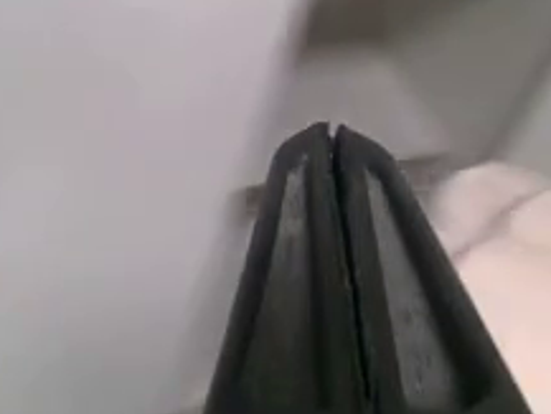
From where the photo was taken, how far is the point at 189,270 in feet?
1.839

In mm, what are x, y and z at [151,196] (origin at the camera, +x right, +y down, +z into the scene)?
(-75, -7, 491)

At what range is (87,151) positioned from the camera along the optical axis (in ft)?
1.436

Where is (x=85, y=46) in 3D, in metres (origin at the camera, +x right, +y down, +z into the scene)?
(-0.091, -0.077, 0.392)

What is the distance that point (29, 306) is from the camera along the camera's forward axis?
1.640ft

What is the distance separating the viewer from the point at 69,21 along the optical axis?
0.377 meters

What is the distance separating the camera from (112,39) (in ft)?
1.303

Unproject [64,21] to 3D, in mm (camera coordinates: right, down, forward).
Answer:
(-97, -85, 376)

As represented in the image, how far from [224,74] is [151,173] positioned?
73 mm

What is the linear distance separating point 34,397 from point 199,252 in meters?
0.154

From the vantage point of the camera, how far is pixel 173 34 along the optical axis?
1.360 feet

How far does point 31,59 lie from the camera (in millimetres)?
380

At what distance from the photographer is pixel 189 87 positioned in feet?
1.463

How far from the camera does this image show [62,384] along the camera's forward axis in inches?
22.70
